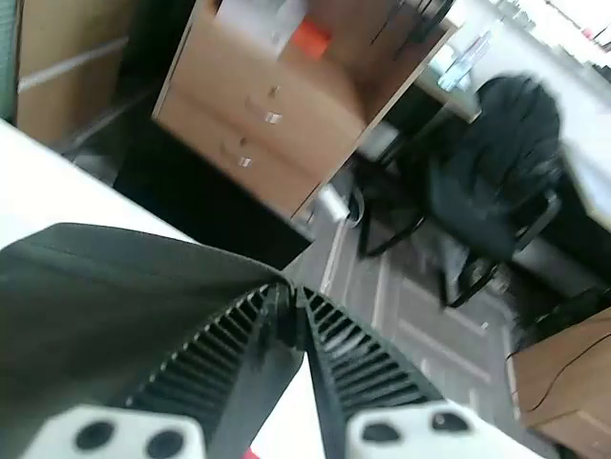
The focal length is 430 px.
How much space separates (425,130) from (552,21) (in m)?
0.909

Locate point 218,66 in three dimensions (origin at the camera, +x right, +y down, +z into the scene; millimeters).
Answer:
(-316, -534, 1413)

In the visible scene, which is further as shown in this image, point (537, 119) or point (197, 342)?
point (537, 119)

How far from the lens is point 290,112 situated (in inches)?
57.45

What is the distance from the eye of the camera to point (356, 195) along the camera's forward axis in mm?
1998

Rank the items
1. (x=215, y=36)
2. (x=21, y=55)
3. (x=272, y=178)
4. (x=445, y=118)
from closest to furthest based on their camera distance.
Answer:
(x=21, y=55), (x=215, y=36), (x=272, y=178), (x=445, y=118)

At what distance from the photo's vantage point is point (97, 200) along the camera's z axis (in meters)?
0.441

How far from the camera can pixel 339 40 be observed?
1.624 m

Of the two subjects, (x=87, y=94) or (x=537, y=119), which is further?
(x=537, y=119)

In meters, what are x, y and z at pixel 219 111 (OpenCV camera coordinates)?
(-0.336, -0.415, 1.511)

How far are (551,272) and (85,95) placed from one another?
7.652ft

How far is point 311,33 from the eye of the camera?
1592 millimetres

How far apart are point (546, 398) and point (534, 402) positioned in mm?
49

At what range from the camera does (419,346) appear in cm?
153.3

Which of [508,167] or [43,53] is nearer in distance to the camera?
[43,53]

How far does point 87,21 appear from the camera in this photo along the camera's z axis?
1323 millimetres

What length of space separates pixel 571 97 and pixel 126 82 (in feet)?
7.264

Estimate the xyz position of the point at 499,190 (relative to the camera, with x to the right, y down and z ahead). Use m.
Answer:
(0.866, -0.183, 2.023)

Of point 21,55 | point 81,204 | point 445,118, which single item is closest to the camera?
point 81,204

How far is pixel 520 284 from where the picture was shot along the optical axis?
7.396ft

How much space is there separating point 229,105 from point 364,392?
150.7 centimetres

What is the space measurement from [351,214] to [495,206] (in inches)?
26.32

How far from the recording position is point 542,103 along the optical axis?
1947 millimetres
